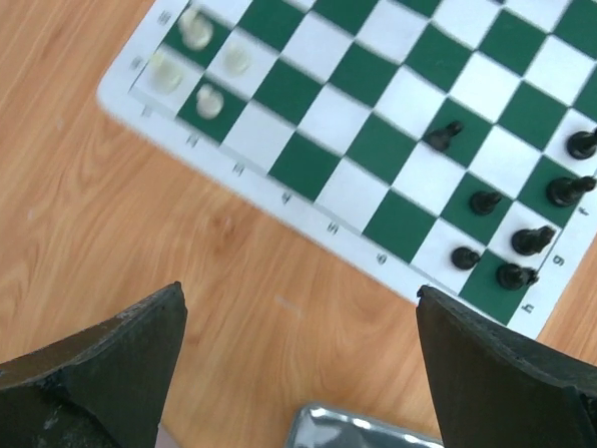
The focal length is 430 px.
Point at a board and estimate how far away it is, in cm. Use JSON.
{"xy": [370, 70], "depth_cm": 29.2}
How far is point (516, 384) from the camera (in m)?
0.082
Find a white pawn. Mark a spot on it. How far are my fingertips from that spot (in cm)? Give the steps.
Where the fingertips would meet: pixel (301, 295), depth ~ 14.9 cm
White pawn: pixel (210, 99), depth ~ 28.0 cm
Forward = object depth - fingertip depth = 28.0 - 14.9 = 13.1 cm
Right of the fingertips ~ -6.0 cm
Down from the fingertips ~ -11.1 cm
Straight-line distance = sqrt(forward**2 + right**2 + down**2) = sqrt(13.1**2 + (-6.0)**2 + (-11.1)**2) = 18.2 cm
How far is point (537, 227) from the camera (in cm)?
28.3
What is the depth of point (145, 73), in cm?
29.4
